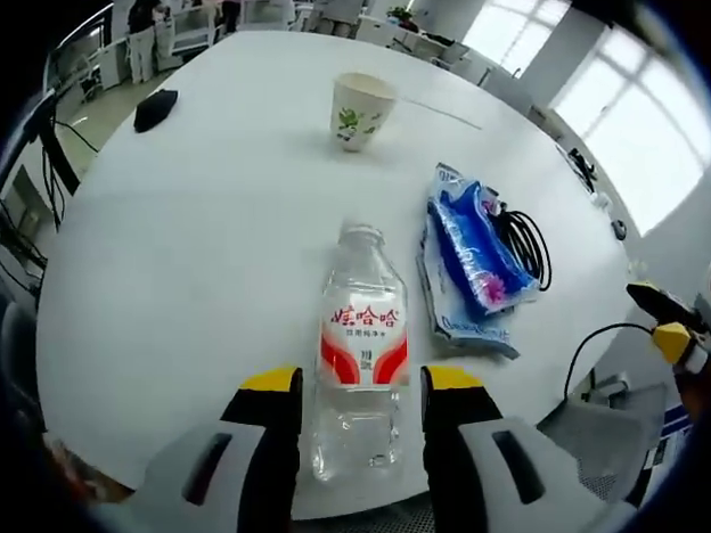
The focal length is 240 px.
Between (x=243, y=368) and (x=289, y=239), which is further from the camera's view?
(x=289, y=239)

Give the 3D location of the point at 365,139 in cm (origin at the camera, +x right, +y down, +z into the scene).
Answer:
(1.0, -14.2, 24.3)

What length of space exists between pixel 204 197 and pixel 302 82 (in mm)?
299

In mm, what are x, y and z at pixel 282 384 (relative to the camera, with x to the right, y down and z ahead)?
(-31, 49, 88)

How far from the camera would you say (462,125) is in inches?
16.29

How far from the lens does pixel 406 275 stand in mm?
207

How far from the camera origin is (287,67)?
0.350 meters

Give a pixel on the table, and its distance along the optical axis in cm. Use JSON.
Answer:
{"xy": [195, 254], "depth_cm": 16.2}

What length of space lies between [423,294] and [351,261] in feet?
0.303

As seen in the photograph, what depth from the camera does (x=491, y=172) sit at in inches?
13.80

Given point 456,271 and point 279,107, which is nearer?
point 456,271

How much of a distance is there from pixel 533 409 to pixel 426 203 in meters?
0.276

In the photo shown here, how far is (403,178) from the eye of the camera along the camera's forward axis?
0.264 meters

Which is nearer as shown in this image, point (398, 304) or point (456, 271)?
point (398, 304)

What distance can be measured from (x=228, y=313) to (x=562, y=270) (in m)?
0.477

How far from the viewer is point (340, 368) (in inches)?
4.36

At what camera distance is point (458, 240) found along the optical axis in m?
0.209

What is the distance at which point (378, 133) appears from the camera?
0.296 meters

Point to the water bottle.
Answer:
(361, 351)
